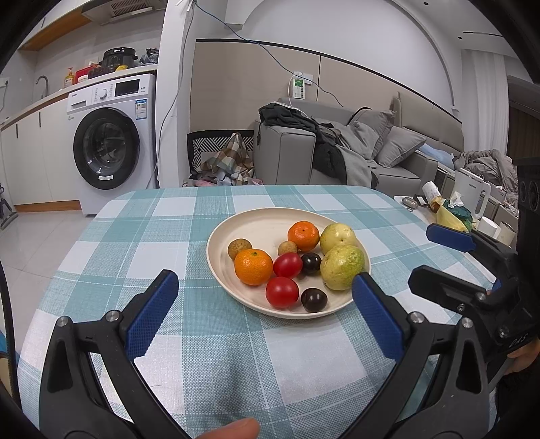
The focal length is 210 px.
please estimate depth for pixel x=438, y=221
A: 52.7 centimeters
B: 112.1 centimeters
A
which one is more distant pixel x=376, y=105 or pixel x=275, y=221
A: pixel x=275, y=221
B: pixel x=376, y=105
B
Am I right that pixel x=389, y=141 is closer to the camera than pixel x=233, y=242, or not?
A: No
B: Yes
A
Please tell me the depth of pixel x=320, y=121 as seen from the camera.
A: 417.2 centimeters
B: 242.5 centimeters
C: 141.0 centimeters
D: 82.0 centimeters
C
